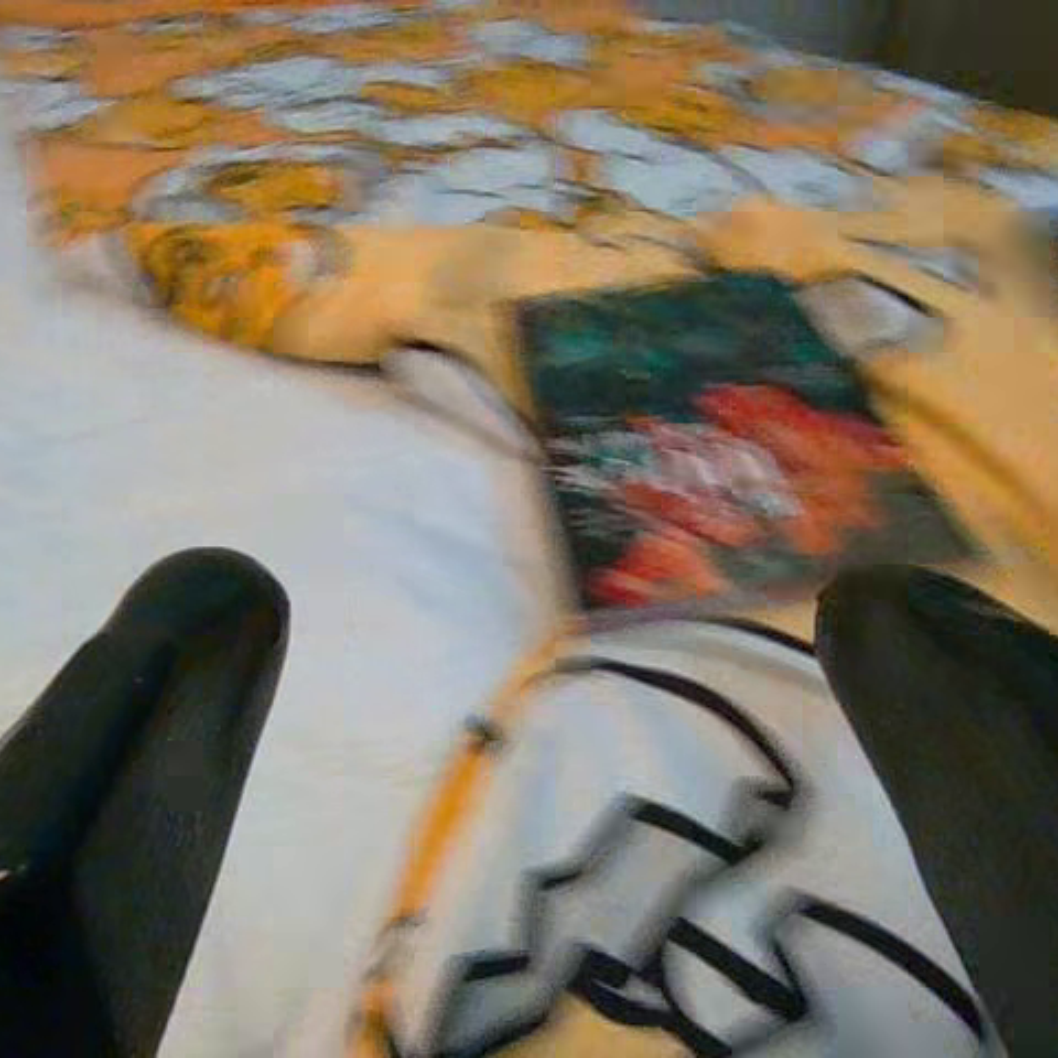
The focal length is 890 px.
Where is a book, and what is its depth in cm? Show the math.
Location: (721, 461)
Opposite edges: (545, 473), (871, 405)
Size in pixels = √((871 − 545)² + (473 − 405)²) = 333 px
Real size ≈ 13.5 cm
Distance from the camera = focal length × real size ÷ size in pixels = 890 × 13.5 ÷ 333 = 36.1 cm
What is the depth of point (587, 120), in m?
0.744
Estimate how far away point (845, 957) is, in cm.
22.5
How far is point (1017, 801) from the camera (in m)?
0.070
